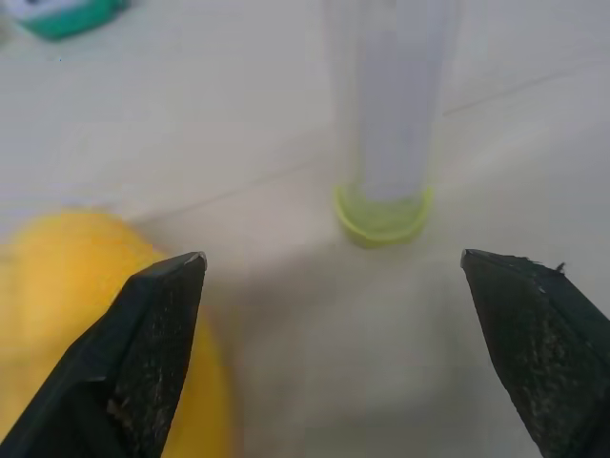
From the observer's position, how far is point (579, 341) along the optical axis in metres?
0.060

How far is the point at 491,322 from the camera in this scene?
3.49 inches

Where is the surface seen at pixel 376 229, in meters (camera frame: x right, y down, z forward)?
(0.029, 0.000, 0.153)

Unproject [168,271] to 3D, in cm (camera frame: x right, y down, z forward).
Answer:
(-2.9, 0.9, 8.0)

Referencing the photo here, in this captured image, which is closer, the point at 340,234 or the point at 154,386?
the point at 154,386

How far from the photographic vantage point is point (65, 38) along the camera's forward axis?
0.287 m

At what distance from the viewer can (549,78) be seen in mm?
186

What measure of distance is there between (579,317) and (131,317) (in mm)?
77

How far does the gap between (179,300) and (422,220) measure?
4.23 inches

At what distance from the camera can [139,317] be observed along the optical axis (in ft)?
0.214

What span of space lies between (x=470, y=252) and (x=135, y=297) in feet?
0.270

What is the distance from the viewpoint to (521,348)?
75 mm

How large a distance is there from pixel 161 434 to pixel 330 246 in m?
0.102

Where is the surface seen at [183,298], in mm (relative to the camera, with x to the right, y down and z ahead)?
(-27, 15, 83)

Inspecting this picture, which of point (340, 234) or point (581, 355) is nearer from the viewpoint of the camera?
point (581, 355)

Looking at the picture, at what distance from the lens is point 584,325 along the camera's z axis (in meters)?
0.061

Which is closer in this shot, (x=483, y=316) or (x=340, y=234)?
(x=483, y=316)

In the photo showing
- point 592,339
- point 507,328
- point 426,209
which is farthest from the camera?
point 426,209

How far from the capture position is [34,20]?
273 millimetres

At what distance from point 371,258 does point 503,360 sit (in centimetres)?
7.4

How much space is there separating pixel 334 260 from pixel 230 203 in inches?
2.34

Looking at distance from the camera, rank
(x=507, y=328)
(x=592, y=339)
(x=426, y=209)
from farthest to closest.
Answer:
(x=426, y=209), (x=507, y=328), (x=592, y=339)

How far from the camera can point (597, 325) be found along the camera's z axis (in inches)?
2.43
